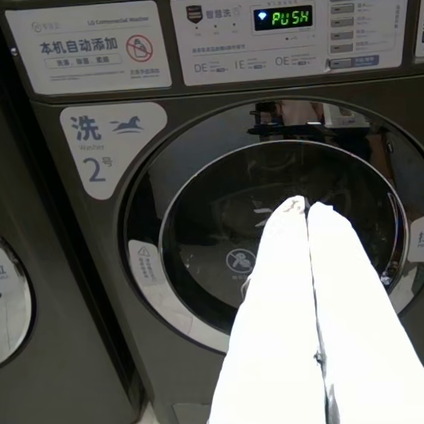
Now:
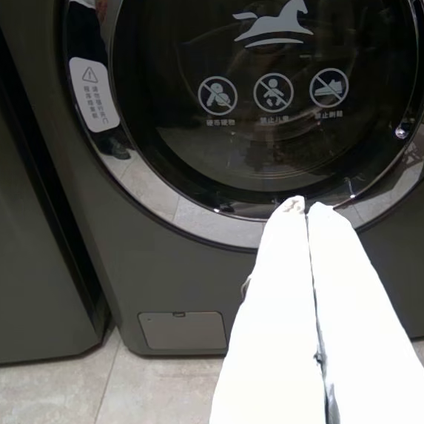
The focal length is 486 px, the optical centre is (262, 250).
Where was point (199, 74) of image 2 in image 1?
[227, 247]
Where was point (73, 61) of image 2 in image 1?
[131, 242]
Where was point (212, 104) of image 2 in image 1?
[237, 266]
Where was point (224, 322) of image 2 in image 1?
hidden
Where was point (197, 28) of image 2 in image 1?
[226, 220]
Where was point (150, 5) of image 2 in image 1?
[192, 207]
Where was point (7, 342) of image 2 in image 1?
out of view
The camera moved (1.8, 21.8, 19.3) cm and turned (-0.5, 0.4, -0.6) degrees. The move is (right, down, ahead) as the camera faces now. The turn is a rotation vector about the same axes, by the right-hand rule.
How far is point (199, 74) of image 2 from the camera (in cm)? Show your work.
In image 1: (227, 247)
Lens distortion: small
Corrected for the turn = (227, 247) rotated by (0.5, -0.4, 0.6) degrees = (224, 242)
Disparity in y = 242 - 74 = 168 px
Pixels from centre = 242 - 250 = -8 px
Depth = (focal length × move down - pixels from centre × move ahead) / disparity = (486 × 21.8 - (-8) × 19.3) / 168 = (10594.8 - (-154.4)) / 168 = 10749.2 / 168 = 64.0 cm
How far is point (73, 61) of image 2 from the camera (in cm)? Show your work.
In image 1: (131, 242)
Lens distortion: small
Corrected for the turn = (131, 242) rotated by (0.5, -0.4, 0.6) degrees = (127, 236)
Disparity in y = 236 - 61 = 175 px
Pixels from centre = 236 - 250 = -14 px
Depth = (focal length × move down - pixels from centre × move ahead) / disparity = (486 × 21.8 - (-14) × 19.3) / 175 = (10594.8 - (-270.2)) / 175 = 10865 / 175 = 62.1 cm
